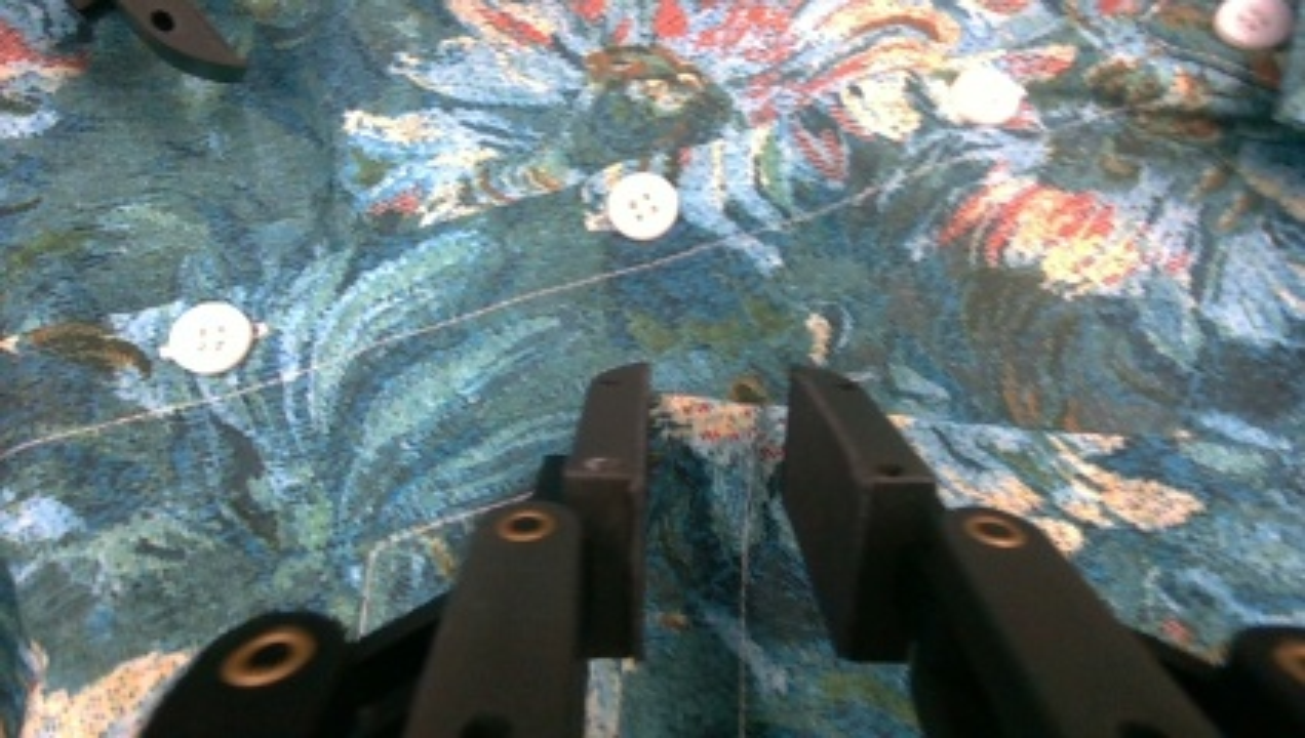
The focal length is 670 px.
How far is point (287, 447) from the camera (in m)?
0.111
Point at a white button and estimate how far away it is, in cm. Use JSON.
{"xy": [641, 198], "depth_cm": 12.5}
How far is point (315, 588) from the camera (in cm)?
10.5
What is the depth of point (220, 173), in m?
0.127
